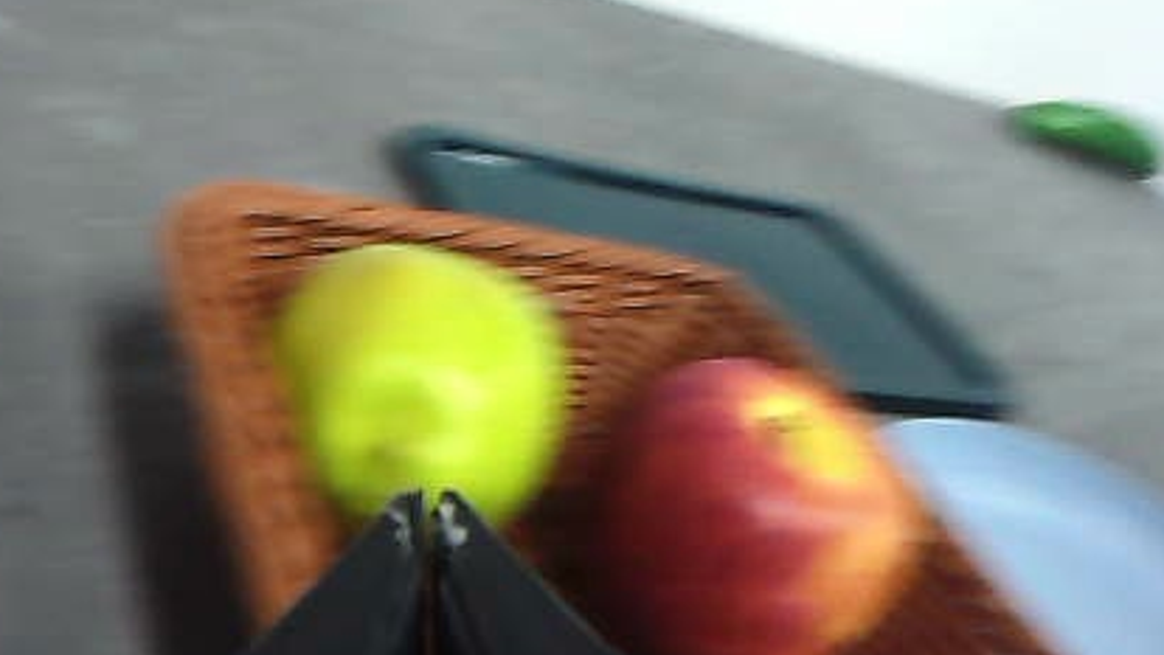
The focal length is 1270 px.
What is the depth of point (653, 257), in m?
0.395
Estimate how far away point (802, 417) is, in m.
0.304
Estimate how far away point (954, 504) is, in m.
0.470
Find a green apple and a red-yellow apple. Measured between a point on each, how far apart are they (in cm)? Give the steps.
Green apple: at (425, 380), depth ≈ 26.4 cm
Red-yellow apple: at (754, 518), depth ≈ 27.9 cm
Difference across the image ≈ 7.8 cm
Depth difference = 27.9 − 26.4 = 1.5 cm
Straight-line distance = √(difference across the image² + depth difference²) = √(7.8² + 1.5²) = 7.9 cm
